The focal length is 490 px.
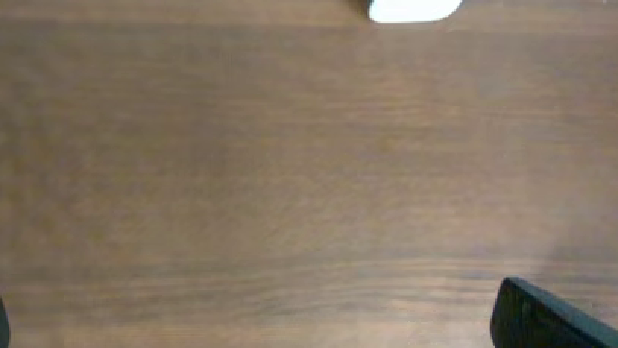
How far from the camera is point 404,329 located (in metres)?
0.439

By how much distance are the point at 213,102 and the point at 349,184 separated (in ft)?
0.485

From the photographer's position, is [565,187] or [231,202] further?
[565,187]

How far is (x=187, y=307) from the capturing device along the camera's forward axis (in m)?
0.405

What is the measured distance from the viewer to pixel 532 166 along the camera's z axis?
504 mm

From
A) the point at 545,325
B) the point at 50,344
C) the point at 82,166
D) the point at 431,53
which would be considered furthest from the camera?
the point at 431,53

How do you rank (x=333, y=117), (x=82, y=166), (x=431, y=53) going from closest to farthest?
1. (x=82, y=166)
2. (x=333, y=117)
3. (x=431, y=53)

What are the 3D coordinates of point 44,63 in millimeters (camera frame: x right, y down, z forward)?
(-247, -103, 430)

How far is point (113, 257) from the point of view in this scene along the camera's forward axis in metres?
0.402

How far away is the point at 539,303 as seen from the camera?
0.090m

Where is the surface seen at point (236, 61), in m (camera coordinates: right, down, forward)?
(-0.071, -0.109, 0.469)

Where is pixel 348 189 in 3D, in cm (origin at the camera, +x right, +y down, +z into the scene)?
(3.4, 1.3, 46.0)

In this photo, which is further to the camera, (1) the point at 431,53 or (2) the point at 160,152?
(1) the point at 431,53

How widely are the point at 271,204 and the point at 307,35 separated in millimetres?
177

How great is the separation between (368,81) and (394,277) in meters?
0.187

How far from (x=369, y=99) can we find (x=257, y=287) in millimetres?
208

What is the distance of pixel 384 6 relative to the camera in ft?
1.606

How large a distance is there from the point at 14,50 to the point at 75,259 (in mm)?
205

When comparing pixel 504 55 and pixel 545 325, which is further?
pixel 504 55

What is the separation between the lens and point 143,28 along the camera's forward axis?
458 mm

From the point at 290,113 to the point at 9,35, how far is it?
27.8 centimetres

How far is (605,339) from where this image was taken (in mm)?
78

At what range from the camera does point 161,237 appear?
0.414m
